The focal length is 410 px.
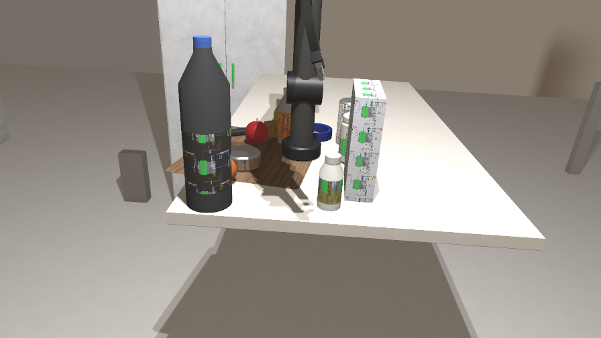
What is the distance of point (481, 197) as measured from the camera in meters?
0.883

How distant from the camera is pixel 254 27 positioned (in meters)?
1.974

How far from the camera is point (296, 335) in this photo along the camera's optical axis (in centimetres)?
151.9

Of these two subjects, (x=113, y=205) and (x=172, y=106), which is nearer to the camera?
(x=172, y=106)

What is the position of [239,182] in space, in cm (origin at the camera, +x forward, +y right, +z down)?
(88.8, -13.1, 3.0)

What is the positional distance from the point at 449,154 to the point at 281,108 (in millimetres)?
469

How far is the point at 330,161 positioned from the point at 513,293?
57.73 inches

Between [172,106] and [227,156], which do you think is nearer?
[227,156]

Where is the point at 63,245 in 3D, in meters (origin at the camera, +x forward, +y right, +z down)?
(1.944, -1.124, 0.364)

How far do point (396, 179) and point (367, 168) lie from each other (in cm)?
16.8

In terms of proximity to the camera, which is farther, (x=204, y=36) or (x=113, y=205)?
(x=113, y=205)

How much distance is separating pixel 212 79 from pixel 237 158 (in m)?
0.276

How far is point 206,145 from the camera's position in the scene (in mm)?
712

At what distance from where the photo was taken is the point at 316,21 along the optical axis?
90.7cm

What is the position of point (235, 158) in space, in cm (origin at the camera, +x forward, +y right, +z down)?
(92.5, -14.6, -2.3)

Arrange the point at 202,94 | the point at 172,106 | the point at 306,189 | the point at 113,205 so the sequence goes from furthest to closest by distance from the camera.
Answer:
1. the point at 113,205
2. the point at 172,106
3. the point at 306,189
4. the point at 202,94

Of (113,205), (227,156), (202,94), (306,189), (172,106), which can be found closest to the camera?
(202,94)

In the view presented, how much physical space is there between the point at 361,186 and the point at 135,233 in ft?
5.240

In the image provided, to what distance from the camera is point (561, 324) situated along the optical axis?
5.384 ft

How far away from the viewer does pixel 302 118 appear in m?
0.984

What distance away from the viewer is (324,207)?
794mm

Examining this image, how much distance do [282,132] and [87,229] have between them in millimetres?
1478

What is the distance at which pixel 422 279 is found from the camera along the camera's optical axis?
1852 millimetres
